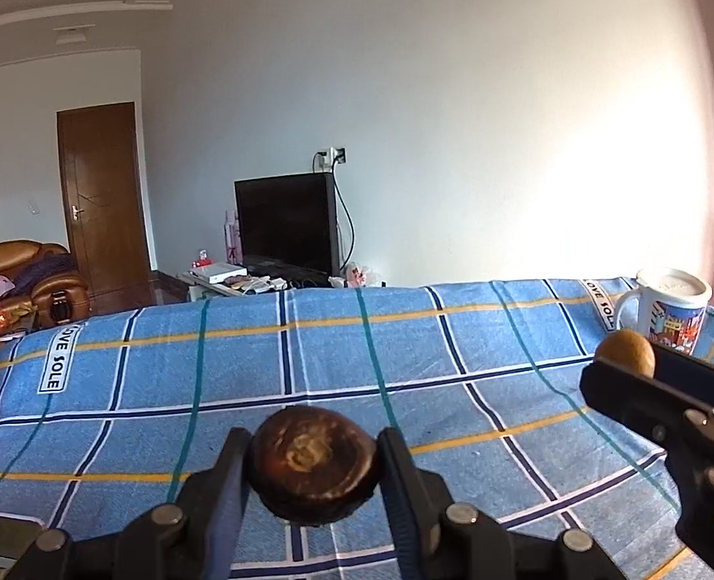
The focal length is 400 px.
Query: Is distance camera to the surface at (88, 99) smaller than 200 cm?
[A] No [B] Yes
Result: A
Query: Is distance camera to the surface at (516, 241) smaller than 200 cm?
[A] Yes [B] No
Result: A
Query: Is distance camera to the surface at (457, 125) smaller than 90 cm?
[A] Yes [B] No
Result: B
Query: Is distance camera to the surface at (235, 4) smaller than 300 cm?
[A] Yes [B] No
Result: A
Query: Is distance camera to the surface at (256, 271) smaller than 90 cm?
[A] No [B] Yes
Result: A
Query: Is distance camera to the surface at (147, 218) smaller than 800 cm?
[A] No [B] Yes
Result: B
